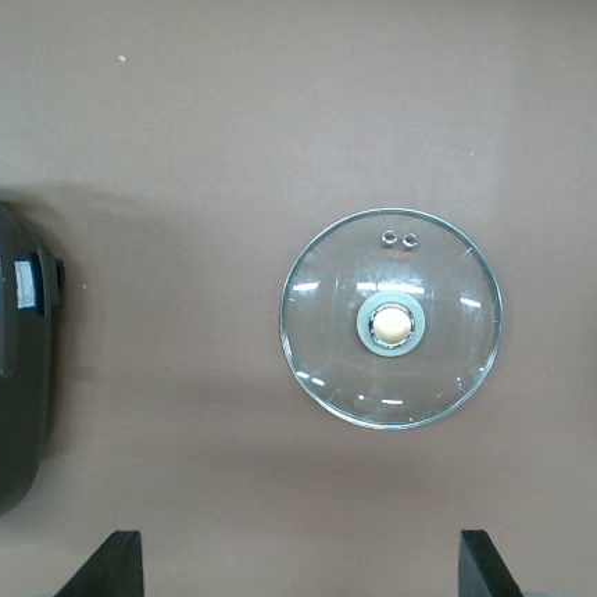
- The lid near (x=392, y=308) — how far ahead of the fingertips along the approach axis, in inches? Use a full sentence.
- In the pointing direction, the distance still to close between the jaws and the lid near (x=392, y=308) is 14.7 inches.
- In the hand cam, gripper up or down to aim squarely at the lid near (x=392, y=308)? Use a full sentence.
- To point straight at the lid near (x=392, y=308), the robot's hand shifts in its camera picture up.
- How far do I need to slide sideways to line up with the lid near (x=392, y=308), in inches? Use a full sentence.
- Relative to the jaws, the side-to-side position of the lid near (x=392, y=308) is 2.6 inches right.
